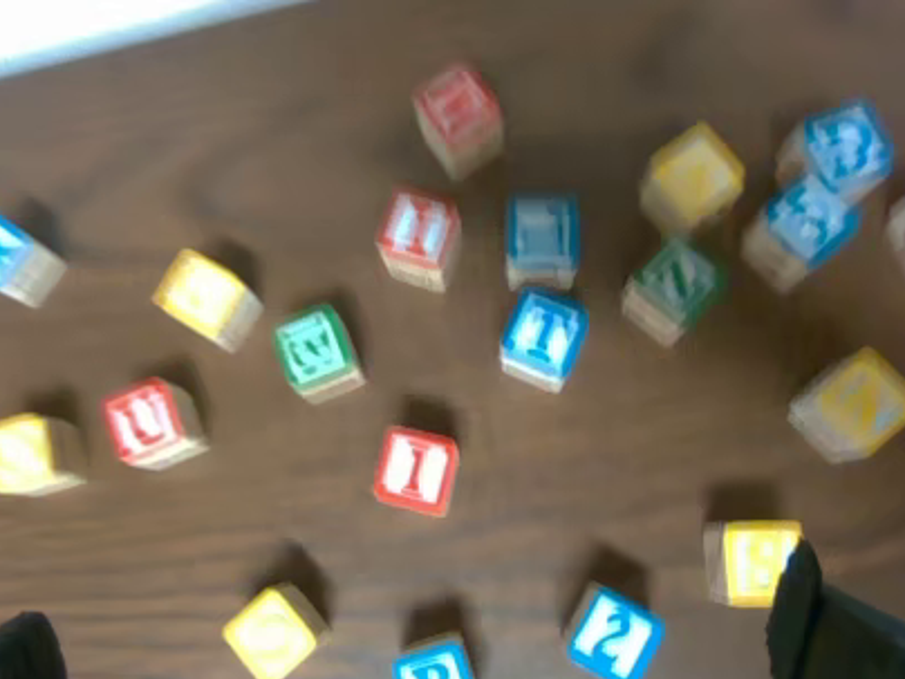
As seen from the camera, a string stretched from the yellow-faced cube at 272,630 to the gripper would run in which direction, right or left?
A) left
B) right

B)

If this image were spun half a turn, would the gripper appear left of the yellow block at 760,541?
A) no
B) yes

A)

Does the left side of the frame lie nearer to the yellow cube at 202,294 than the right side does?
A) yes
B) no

A)

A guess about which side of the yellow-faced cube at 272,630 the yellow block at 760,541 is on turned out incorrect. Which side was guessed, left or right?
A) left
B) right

A)

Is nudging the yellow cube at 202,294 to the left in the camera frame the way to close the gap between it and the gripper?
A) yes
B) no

B)

